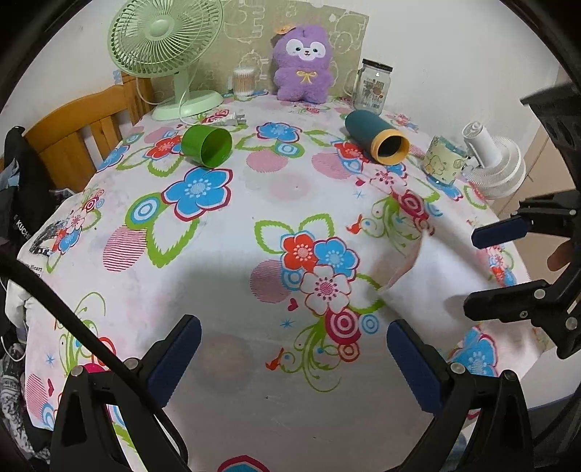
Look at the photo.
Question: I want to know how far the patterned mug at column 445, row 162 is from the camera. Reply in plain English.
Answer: It's 26.5 cm away.

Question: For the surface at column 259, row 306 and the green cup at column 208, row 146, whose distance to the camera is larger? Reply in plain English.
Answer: The green cup at column 208, row 146 is farther.

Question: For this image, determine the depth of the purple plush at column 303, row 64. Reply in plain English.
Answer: Roughly 36.5 cm from the viewpoint.

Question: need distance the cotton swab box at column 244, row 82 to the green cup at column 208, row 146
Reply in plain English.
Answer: Approximately 32.3 cm.

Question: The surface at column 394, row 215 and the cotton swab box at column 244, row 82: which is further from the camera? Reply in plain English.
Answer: The cotton swab box at column 244, row 82 lies farther out.

